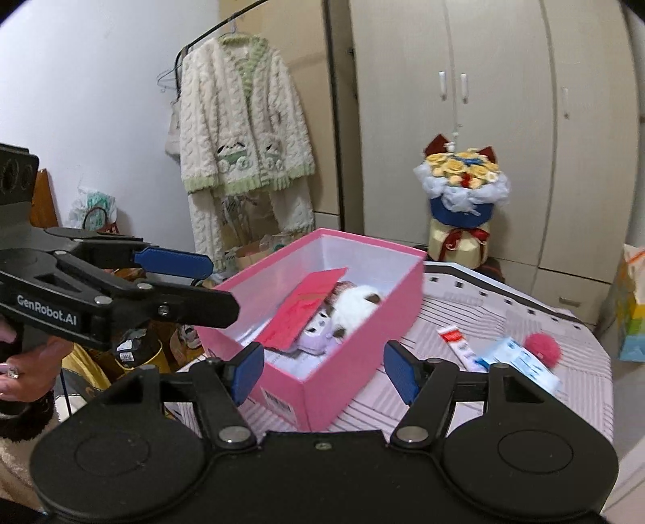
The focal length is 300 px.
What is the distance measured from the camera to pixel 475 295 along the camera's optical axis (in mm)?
527

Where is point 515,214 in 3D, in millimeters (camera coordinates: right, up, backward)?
(668, 228, -869)

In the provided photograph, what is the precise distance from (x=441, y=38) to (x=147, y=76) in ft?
4.51

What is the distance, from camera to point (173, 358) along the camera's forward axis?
1199 mm

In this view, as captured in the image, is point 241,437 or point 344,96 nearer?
point 241,437

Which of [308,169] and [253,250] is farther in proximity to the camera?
[253,250]

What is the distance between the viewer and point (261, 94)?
1.00 m

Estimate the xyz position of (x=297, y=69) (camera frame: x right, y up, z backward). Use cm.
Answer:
(-11.3, 94.9, -110.6)

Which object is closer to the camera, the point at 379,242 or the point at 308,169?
the point at 379,242

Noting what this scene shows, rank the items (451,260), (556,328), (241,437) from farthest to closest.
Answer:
1. (451,260)
2. (556,328)
3. (241,437)

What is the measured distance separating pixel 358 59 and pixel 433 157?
0.51m

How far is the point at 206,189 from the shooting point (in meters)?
1.01

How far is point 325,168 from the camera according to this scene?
1.30m

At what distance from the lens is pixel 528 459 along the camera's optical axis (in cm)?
4.0

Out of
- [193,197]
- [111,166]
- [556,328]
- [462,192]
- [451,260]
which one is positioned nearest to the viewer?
[556,328]

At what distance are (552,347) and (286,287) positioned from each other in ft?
1.45

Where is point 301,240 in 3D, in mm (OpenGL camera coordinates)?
(-37, 68, -512)

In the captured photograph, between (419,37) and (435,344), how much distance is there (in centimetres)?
98.5

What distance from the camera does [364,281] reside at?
1.755 ft

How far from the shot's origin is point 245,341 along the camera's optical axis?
44.7cm

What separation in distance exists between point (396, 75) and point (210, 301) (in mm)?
1061

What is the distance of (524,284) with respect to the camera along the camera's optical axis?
0.95 metres

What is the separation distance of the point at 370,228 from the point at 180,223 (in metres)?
1.08
